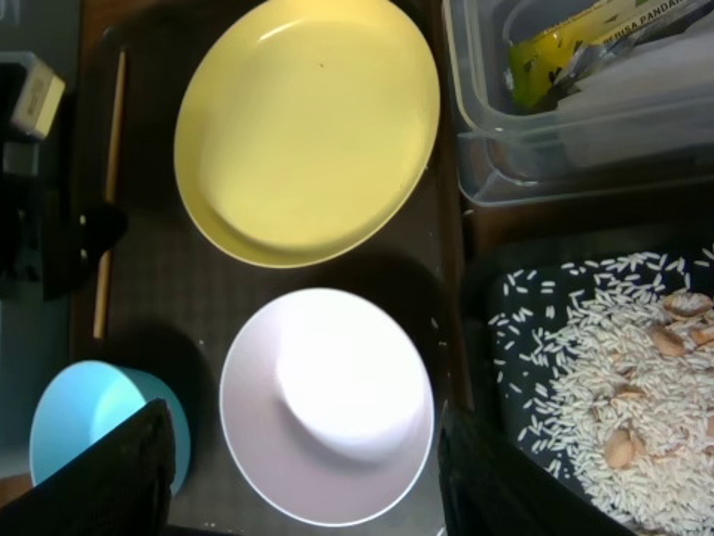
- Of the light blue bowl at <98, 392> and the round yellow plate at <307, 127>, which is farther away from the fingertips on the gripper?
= light blue bowl
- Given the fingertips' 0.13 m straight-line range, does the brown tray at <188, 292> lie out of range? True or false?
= True.
